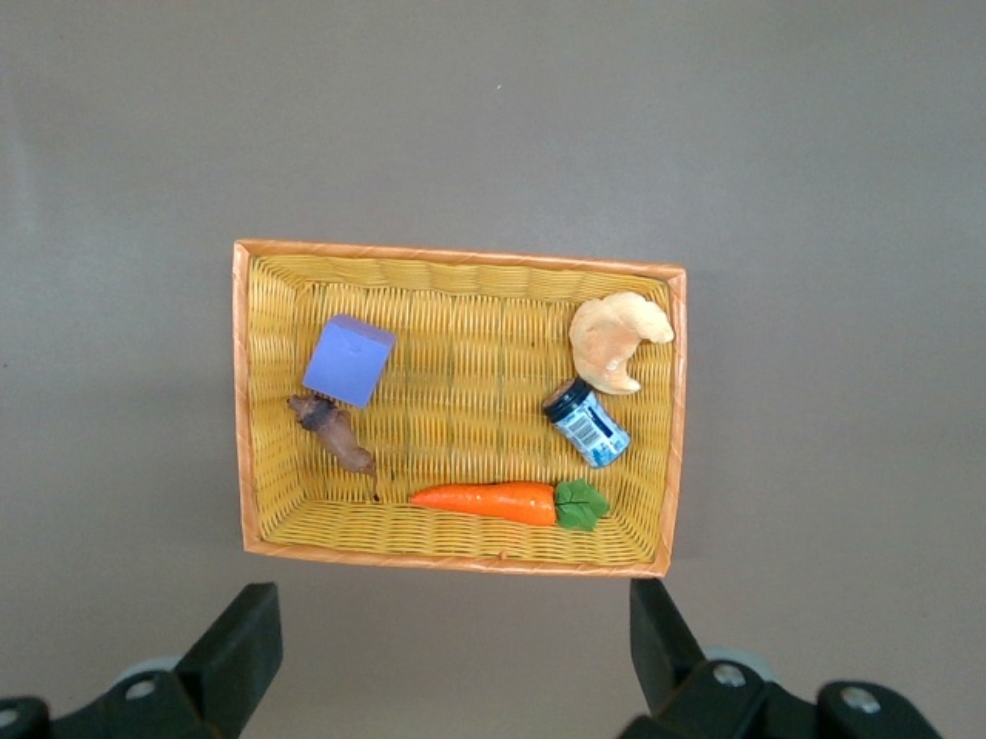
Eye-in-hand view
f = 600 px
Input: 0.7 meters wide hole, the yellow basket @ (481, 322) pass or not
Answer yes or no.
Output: Yes.
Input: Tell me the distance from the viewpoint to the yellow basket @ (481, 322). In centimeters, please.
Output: That's 57.8 centimeters.
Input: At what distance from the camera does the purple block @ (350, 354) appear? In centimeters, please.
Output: I'd estimate 51.9 centimeters.
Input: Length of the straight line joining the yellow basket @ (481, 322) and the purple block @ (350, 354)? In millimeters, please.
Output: My estimate is 131 millimeters.
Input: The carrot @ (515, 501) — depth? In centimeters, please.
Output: 57.0 centimeters from the camera.
